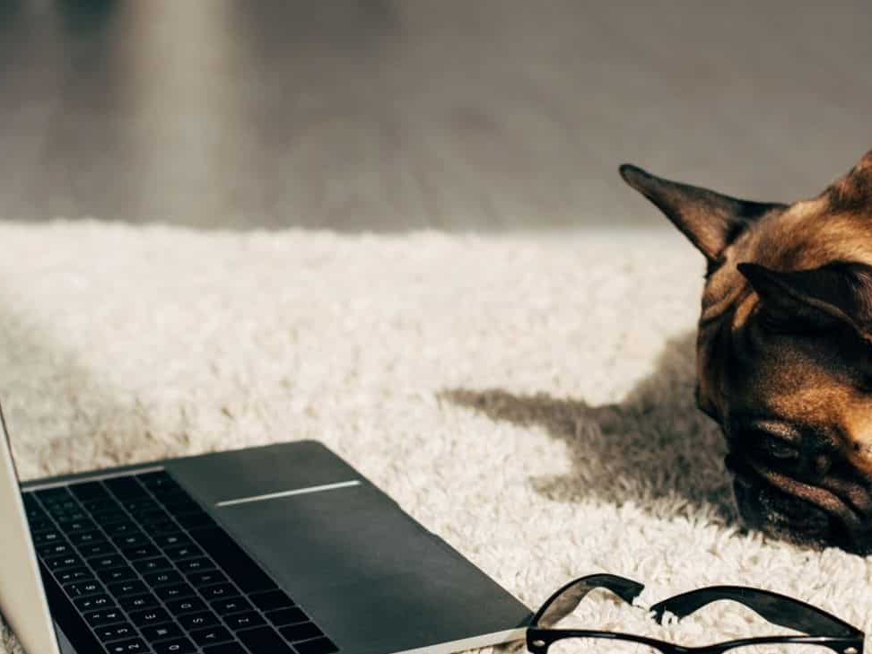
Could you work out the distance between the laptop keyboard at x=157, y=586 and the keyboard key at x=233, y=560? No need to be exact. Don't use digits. forty-two millimetres
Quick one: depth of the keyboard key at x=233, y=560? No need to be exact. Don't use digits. one thousand four millimetres
